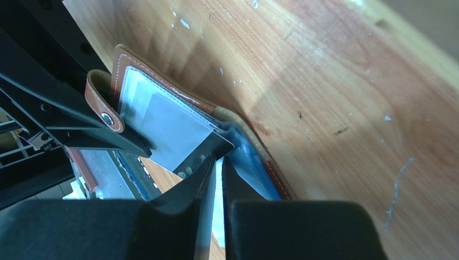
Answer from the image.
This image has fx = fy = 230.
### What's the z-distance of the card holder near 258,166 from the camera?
13.0 cm

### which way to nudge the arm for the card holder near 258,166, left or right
right

